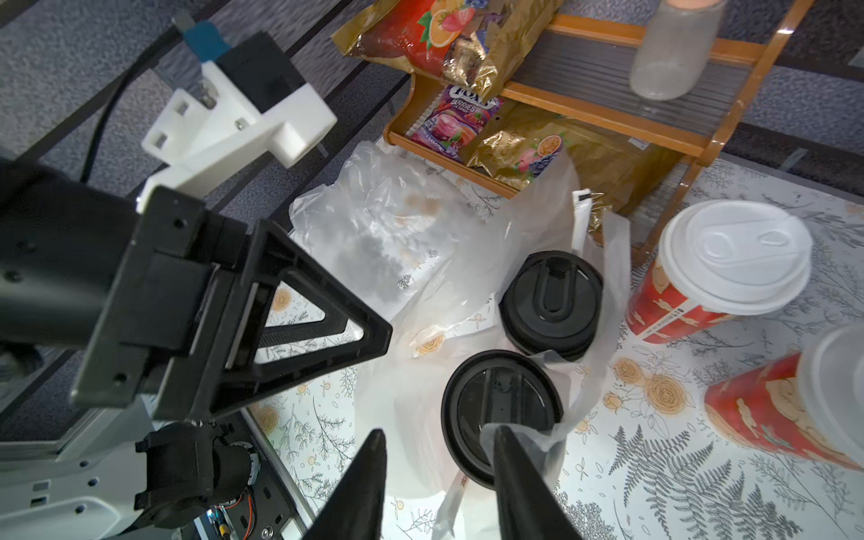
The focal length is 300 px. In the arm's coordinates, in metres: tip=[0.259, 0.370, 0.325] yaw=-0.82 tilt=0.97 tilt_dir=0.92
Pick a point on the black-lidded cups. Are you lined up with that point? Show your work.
Black-lidded cups: at (502, 411)
Where the gripper would land if lowered vertically: (498, 444)
Error right in the picture ~ 0.016 m
Error up in the picture ~ 0.020 m
Picture right, in the arm's axes = (cos(yaw), sin(yaw)) = (cos(-0.82), sin(-0.82)) = (0.682, -0.731)
Picture up, in the arm's axes = (-sin(yaw), cos(yaw)) = (0.731, 0.682)
Move = error right * picture right + error up * picture up = 0.016 * (0.682, -0.731) + 0.020 * (0.731, 0.682) = (0.026, 0.002) m
Goal = tip + move = (0.259, 0.370) + (0.026, 0.002) = (0.285, 0.372) m
Distance to move = sqrt(0.026**2 + 0.002**2) = 0.026 m
Lined up (within 0.02 m)? 0.026 >= 0.02, so no
